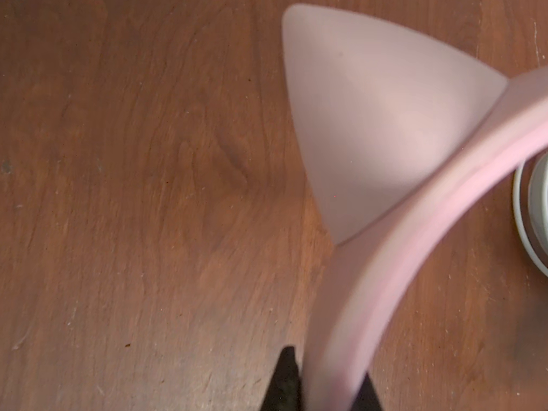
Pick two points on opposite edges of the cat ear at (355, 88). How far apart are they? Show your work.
Physical size ≈ 4.4 cm
Edges: (286, 11), (431, 173)
Size in the image = sqrt((431 - 286)^2 + (173 - 11)^2) = 217 px
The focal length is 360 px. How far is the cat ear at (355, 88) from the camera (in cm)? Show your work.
Depth = focal length * physical size / size in the image = 360 * 4.4 / 217 = 7.3 cm
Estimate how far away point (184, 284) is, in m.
0.235
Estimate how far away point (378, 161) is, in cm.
6.7
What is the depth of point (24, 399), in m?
0.194
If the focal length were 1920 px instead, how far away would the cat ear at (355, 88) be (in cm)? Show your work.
Depth = focal length * physical size / size in the image = 1920 * 4.4 / 217 = 38.9 cm
